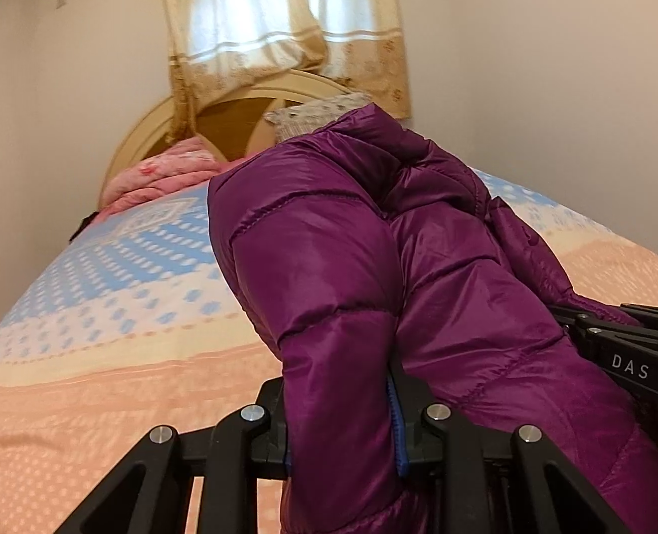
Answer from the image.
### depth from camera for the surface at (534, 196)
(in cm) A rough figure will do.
66 centimeters

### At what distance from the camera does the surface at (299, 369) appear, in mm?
87 millimeters

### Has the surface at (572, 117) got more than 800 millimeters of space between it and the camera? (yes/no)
Yes

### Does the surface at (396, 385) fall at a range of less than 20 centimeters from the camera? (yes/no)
Yes

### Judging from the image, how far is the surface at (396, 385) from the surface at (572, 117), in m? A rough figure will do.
1.61 meters

